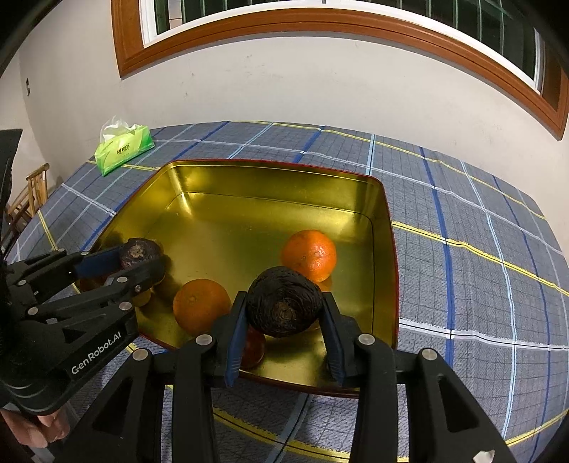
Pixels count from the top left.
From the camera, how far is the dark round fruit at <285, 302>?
10.1 cm.

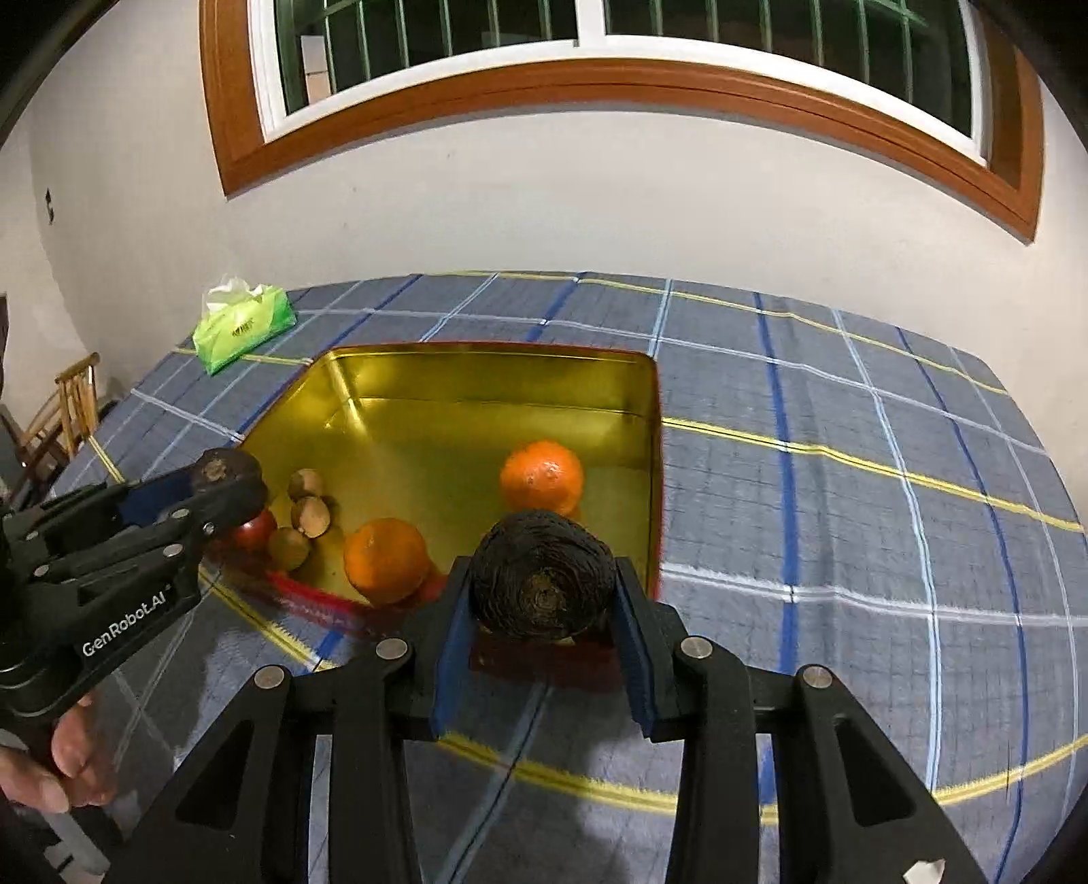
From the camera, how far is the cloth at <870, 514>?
19.9 cm.

